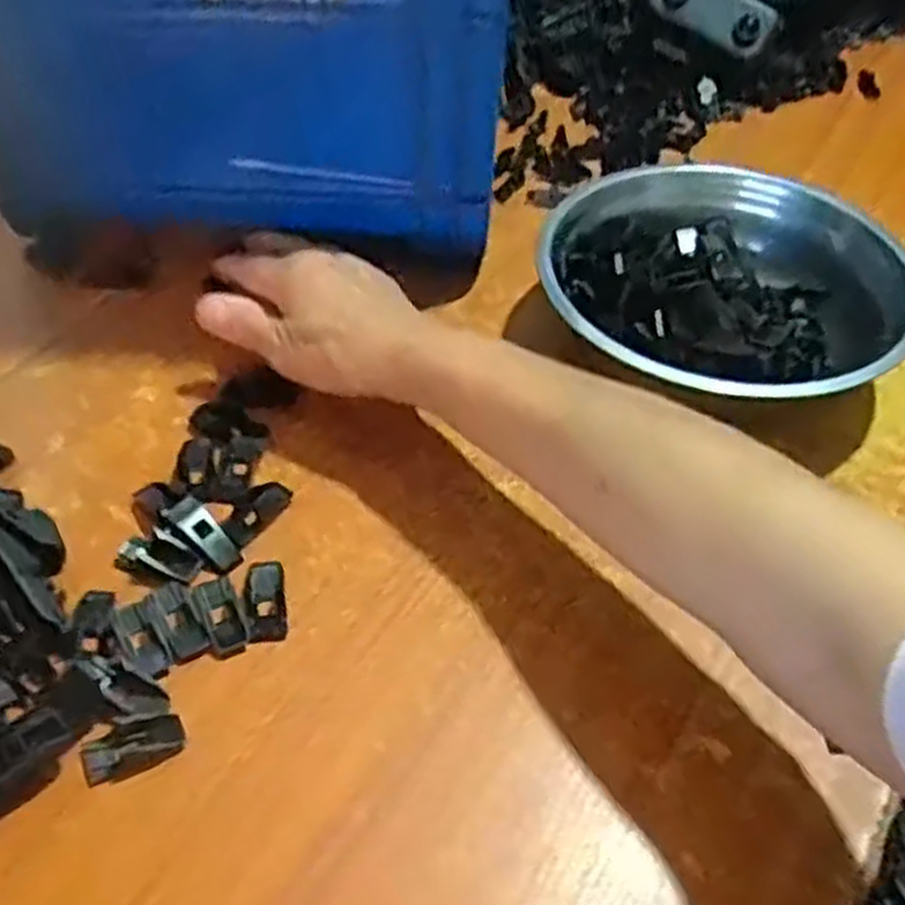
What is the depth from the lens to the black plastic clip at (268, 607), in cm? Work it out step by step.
Edges: (262, 562), (269, 642)
Physical size across the line of sight ~ 3.8 cm
Size in the image = sqrt((269 - 262)**2 + (642 - 562)**2) = 80 px
Focal length ~ 930 px
Depth = focal length * physical size / size in the image = 930 * 3.8 / 80 = 44.2 cm
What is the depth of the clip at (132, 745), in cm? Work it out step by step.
Edges: (82, 768), (183, 727)
Physical size across the line of sight ~ 4.6 cm
Size in the image = sqrt((183 - 82)**2 + (768 - 727)**2) = 109 px
Depth = focal length * physical size / size in the image = 930 * 4.6 / 109 = 39.2 cm
